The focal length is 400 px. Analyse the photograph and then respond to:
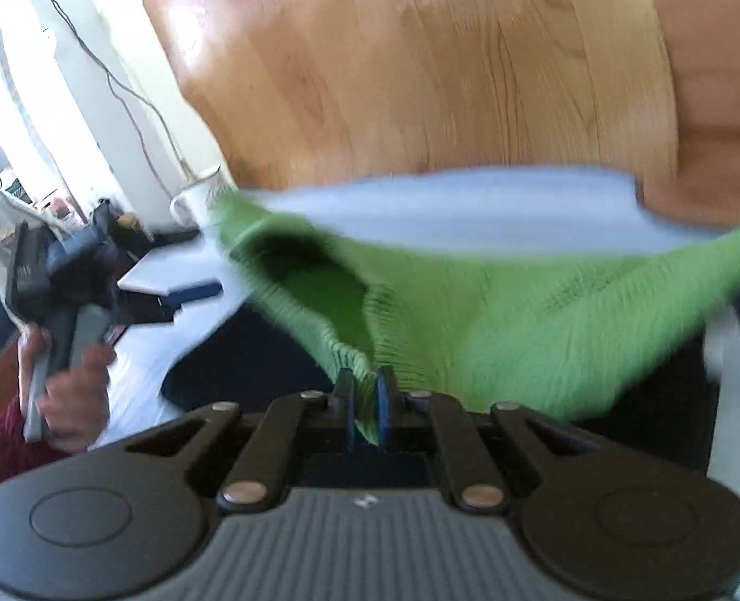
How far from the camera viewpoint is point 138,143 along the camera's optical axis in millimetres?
779

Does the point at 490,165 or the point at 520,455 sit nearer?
the point at 520,455

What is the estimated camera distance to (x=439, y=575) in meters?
0.042

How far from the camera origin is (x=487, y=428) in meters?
0.084

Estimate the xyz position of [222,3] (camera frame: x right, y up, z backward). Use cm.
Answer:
(-22.0, 43.6, -44.5)

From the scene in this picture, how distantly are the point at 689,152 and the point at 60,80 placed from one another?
1126 mm

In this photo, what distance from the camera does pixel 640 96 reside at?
0.268 meters

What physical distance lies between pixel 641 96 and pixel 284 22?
0.430 metres

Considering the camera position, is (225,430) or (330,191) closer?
(225,430)

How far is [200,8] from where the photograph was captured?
1.530ft

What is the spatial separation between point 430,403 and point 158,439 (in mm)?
63

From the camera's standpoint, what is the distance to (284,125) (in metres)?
0.549

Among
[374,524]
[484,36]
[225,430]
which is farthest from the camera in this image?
[484,36]

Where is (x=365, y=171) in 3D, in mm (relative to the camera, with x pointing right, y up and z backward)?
(-6, 174, -526)

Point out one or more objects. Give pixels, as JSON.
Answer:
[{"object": "pale blue cloth", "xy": [454, 211]}, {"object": "green knitted garment", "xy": [508, 324]}]

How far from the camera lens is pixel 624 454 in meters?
0.062

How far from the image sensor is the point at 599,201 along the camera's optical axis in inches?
14.02

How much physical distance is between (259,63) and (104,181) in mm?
556
